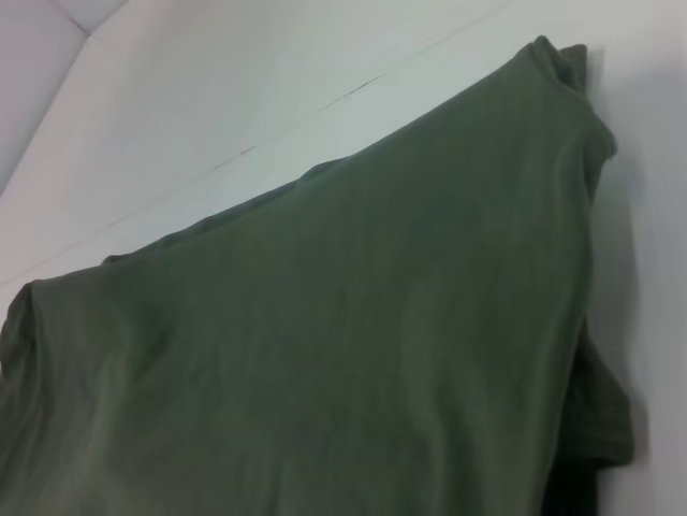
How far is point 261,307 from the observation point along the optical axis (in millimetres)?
366

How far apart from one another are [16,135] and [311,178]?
2.621ft

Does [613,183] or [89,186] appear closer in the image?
[613,183]

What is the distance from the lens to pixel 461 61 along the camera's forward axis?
0.375m

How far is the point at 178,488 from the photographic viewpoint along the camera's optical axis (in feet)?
1.074

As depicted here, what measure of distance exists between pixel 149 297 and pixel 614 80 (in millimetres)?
323

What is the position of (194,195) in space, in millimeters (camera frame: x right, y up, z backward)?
(-124, 53, -521)

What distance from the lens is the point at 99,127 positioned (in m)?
0.818

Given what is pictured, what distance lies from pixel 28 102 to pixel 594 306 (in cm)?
104.2

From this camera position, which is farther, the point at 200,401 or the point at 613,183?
the point at 200,401

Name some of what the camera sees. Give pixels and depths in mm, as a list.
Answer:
- cloth (321,345): 314 mm

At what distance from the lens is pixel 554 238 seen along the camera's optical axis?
254 mm

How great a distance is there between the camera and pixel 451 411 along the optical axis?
244 millimetres

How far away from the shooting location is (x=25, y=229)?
2.603 feet

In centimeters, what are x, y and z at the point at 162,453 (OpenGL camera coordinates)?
(-10.0, -10.2, -34.9)

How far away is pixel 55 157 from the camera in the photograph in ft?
2.893

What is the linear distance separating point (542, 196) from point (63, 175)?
0.694 m
